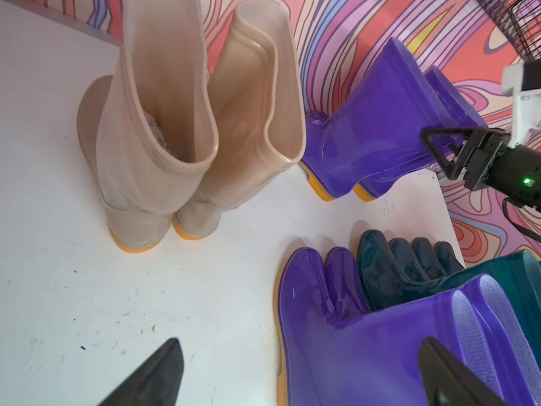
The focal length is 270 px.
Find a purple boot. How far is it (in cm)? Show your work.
Position in the image: (364, 141)
Edges: (313, 186), (426, 80)
Span in the image = sqrt((426 - 313)^2 + (186 - 80)^2) = 155 px
True span ≈ 26.4 cm
Distance from the camera = focal length * true span / span in the image = 270 * 26.4 / 155 = 46.0 cm
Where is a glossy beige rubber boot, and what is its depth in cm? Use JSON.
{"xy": [255, 91], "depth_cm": 23.4}
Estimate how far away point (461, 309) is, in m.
0.223
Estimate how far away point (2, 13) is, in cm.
36.9
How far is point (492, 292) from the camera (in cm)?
28.1
